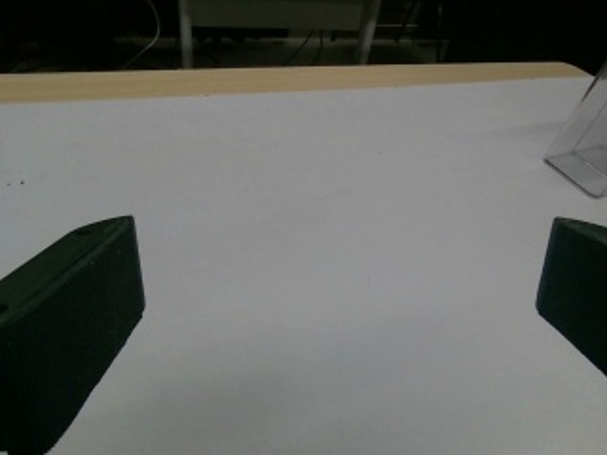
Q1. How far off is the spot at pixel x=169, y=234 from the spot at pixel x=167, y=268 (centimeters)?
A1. 2.7 cm

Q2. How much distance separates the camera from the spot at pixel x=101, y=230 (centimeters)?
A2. 8.1 cm

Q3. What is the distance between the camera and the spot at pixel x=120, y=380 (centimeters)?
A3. 18.5 cm

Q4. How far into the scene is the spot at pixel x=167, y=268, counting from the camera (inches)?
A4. 9.2 in

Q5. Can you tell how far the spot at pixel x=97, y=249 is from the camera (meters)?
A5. 0.074 m

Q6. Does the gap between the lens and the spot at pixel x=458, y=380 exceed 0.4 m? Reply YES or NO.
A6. NO

